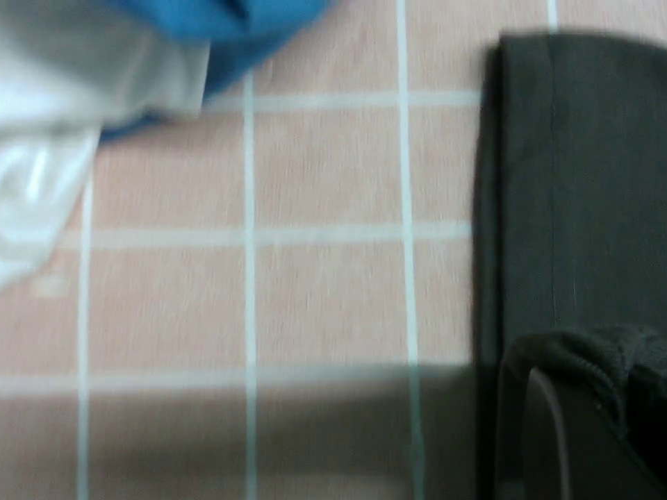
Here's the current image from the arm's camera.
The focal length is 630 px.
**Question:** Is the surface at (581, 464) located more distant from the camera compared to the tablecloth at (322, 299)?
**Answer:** No.

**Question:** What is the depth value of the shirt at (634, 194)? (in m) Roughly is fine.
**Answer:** 0.18

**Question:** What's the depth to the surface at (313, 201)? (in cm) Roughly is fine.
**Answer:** 18

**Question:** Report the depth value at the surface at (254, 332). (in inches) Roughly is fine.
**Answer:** 7

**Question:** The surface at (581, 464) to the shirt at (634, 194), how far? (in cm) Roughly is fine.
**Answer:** 12

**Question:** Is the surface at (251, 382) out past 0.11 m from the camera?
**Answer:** Yes.

